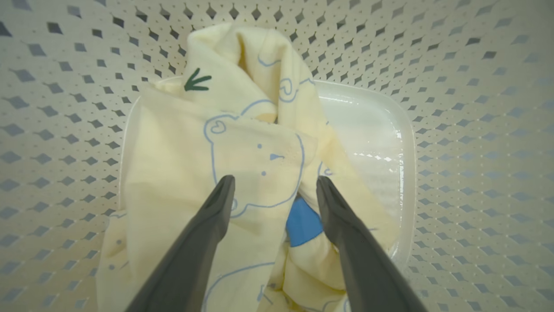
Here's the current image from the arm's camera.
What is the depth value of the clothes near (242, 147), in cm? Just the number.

13.4

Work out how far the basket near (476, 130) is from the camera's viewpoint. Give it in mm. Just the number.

136

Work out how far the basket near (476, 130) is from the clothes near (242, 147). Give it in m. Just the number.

0.154

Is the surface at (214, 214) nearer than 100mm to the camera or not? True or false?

True

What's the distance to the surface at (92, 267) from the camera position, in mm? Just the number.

136

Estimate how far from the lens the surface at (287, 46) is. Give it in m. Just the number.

0.125

